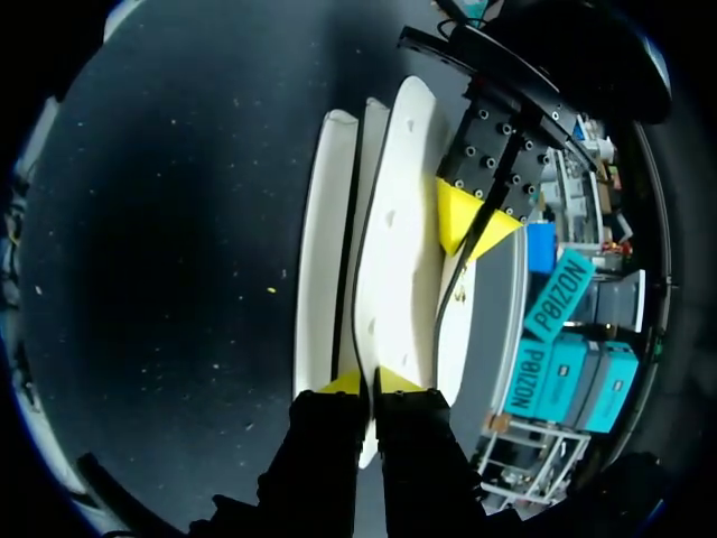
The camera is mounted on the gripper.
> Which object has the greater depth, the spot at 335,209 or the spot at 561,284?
Of the spot at 335,209 and the spot at 561,284, the more distant from the viewpoint is the spot at 561,284.
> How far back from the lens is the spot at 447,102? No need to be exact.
The estimated depth of the spot at 447,102 from the camera is 9 inches.
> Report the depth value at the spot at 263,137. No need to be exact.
The estimated depth of the spot at 263,137 from the camera is 4 inches.
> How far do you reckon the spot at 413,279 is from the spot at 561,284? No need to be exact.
The vector from the spot at 413,279 to the spot at 561,284 has a length of 34 inches.
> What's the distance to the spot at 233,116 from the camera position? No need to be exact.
The spot at 233,116 lies at roughly 3 inches from the camera.
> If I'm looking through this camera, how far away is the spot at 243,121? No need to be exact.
The depth of the spot at 243,121 is 3 inches.
